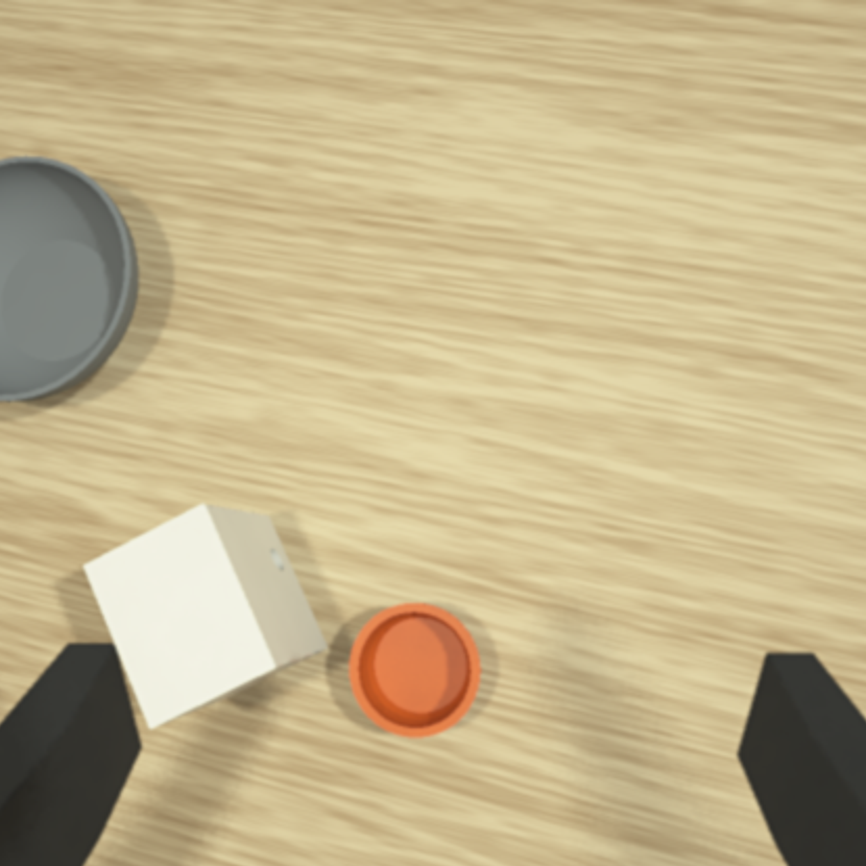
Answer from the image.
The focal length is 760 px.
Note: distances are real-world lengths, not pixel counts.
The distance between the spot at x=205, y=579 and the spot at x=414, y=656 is 96 millimetres.
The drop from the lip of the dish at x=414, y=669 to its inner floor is 15 millimetres.
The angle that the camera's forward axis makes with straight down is 13 degrees.
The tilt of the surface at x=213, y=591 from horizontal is 0 degrees.
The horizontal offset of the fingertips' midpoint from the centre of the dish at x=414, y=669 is 43 millimetres.
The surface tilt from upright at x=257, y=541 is 0 degrees.
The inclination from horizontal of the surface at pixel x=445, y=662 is 0 degrees.
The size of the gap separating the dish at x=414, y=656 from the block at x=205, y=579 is 16 millimetres.
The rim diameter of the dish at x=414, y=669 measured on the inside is 47 millimetres.
